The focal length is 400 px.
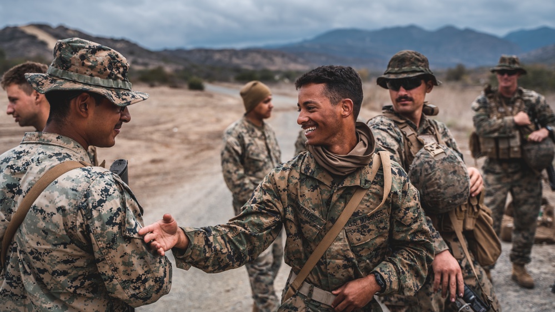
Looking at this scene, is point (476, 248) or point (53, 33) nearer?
point (476, 248)

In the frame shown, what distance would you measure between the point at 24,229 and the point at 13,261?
0.20 m

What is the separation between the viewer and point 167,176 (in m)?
10.2

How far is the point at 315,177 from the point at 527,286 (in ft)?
12.7

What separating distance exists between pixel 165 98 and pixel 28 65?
24100 millimetres

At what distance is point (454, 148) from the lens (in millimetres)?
3174

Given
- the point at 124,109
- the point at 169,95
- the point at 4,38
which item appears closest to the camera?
the point at 124,109

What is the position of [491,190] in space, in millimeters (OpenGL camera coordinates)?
(2569, -417, -4855)

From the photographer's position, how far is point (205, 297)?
176 inches

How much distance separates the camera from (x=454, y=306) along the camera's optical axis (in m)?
2.68

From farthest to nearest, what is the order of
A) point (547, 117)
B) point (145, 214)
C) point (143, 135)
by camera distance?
point (143, 135) > point (145, 214) > point (547, 117)

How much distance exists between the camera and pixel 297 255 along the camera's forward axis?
2.17 metres

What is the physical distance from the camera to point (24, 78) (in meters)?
3.09

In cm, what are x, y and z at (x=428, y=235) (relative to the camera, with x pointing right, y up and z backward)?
(82, -43, -221)

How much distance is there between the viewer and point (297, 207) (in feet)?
7.00

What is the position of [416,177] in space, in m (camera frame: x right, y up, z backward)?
(0.90, -0.14, -2.61)

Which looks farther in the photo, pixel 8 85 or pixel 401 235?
pixel 8 85

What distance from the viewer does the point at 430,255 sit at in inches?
86.5

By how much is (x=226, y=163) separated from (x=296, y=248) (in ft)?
7.15

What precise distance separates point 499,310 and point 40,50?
72554 millimetres

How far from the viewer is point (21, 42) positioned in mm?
65812

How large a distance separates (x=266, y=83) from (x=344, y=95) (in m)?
47.9

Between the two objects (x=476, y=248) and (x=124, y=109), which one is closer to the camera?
(x=124, y=109)
